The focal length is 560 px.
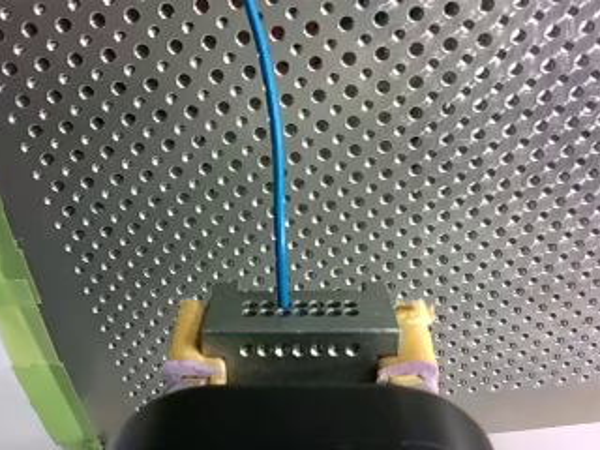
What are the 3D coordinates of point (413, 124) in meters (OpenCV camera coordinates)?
(0.073, -0.064, 0.365)

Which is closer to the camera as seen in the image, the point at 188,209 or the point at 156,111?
the point at 156,111

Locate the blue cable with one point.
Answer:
(276, 152)

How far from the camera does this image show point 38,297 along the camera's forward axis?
43.2cm

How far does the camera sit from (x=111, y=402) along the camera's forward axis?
1.642 ft

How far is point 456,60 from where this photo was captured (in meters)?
0.343

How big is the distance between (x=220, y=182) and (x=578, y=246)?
0.882 ft

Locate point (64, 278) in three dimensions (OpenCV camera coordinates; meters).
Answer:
(-0.177, 0.040, 0.423)

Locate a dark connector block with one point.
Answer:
(299, 349)

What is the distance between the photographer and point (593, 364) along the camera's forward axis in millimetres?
493

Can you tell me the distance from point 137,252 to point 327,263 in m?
0.140

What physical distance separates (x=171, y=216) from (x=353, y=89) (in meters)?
0.152

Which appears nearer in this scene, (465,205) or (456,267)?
(465,205)

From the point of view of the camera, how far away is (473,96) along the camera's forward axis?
0.356 metres

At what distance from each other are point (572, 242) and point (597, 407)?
0.666 feet

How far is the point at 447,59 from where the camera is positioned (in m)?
0.343

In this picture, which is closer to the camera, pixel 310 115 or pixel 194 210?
pixel 310 115

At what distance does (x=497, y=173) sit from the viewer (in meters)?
0.386

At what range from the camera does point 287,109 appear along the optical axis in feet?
1.169
